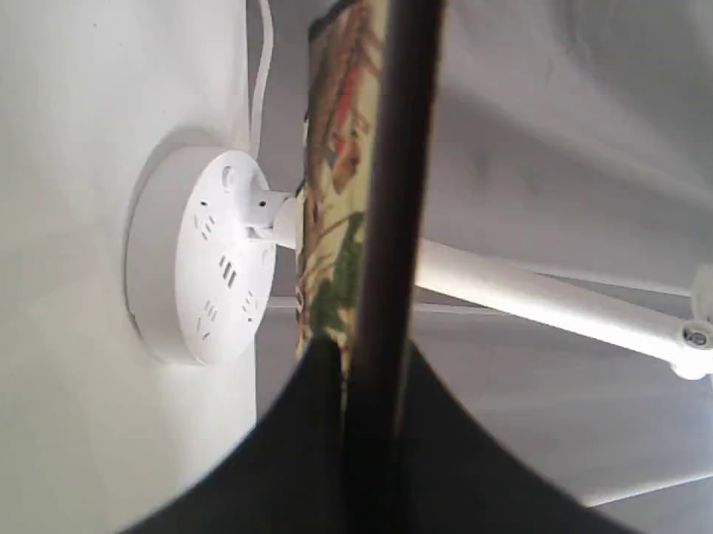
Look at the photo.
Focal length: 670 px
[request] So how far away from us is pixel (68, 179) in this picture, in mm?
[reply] Around 326 mm.
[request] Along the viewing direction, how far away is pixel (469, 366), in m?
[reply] Around 1.274 m.
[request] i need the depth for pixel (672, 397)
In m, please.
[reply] Around 1.200 m.
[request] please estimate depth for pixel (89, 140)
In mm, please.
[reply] Around 338 mm.
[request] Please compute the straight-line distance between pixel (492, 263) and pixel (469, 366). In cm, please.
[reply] Around 90.4 cm.
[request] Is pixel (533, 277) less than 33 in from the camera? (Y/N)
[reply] Y.
